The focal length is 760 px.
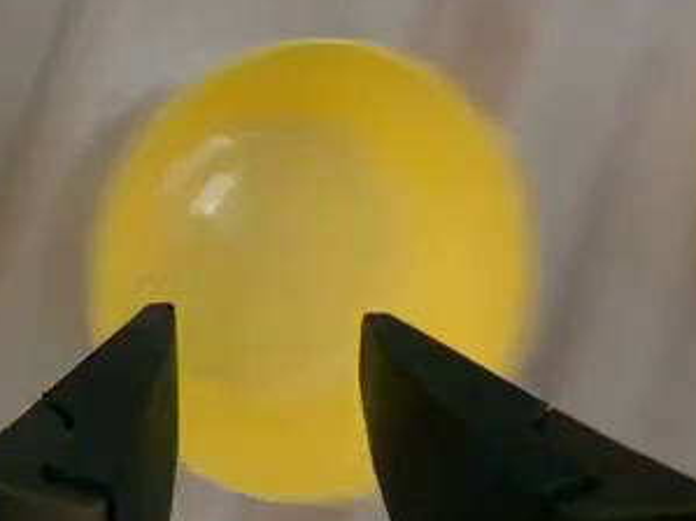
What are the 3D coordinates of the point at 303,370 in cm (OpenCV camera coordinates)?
(-1.4, 3.3, 23.4)

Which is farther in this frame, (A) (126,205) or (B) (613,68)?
(B) (613,68)

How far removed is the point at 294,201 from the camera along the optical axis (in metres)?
0.241

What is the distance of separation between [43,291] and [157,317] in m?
0.150

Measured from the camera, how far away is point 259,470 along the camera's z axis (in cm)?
22.1

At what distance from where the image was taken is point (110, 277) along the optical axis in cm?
19.9

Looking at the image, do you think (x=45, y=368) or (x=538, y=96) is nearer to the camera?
(x=45, y=368)

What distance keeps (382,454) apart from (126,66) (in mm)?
183

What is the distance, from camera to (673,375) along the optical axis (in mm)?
350

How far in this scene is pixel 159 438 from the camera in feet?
0.277

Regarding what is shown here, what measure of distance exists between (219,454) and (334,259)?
0.069 metres

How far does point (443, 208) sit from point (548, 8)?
122 mm

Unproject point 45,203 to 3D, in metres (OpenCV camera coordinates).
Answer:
(-0.097, -0.018, 0.230)

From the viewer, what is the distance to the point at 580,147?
1.061 feet

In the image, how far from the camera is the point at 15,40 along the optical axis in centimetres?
22.2

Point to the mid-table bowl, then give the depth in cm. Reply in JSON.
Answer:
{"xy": [310, 263], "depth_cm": 23.8}

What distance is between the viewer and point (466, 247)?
242mm
